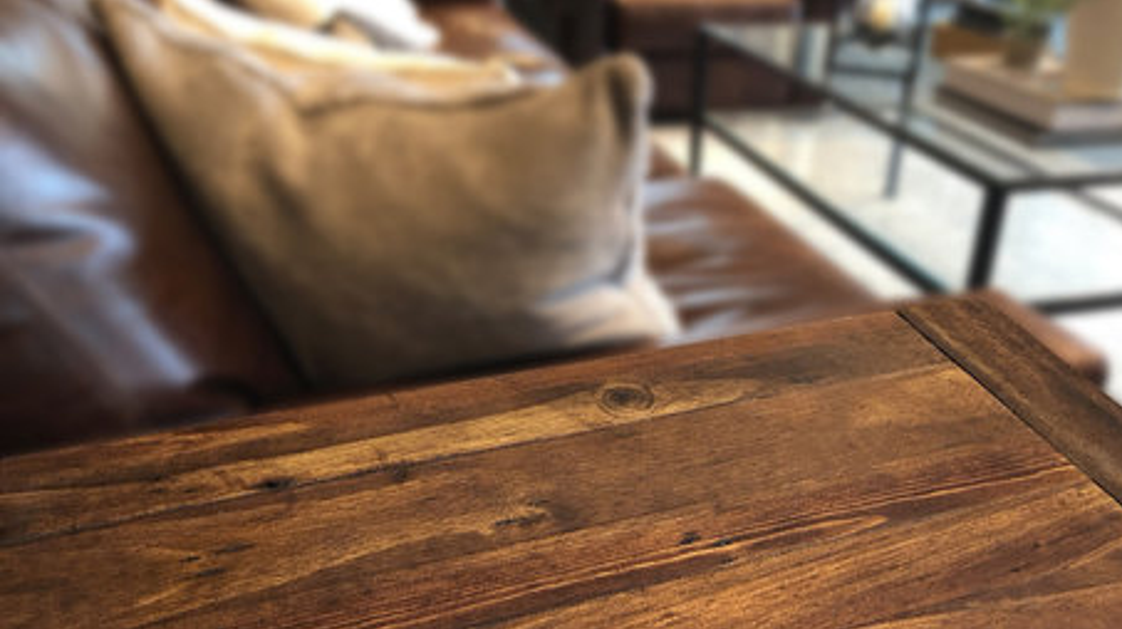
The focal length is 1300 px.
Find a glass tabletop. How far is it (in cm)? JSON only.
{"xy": [984, 132], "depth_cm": 183.5}
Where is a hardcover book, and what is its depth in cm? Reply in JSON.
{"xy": [1056, 105], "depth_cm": 177.1}
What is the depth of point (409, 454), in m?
0.839
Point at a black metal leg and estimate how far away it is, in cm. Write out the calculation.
Position in the image: (699, 102)
Edges: (694, 174), (702, 30)
Span in pixels = √((702 − 694)² + (174 − 30)²) = 144 px
Physical span ≈ 26.5 cm
Distance = focal length × physical span ÷ span in pixels = 1300 × 26.5 ÷ 144 = 239.2 cm
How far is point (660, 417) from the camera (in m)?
0.859
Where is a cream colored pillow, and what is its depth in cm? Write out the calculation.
Position in the image: (407, 204)
Edges: (125, 70), (665, 298)
Span in pixels = √((665 − 125)² + (298 − 70)²) = 586 px
Physical span ≈ 49.0 cm
Distance = focal length × physical span ÷ span in pixels = 1300 × 49.0 ÷ 586 = 108.7 cm
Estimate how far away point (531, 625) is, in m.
0.774
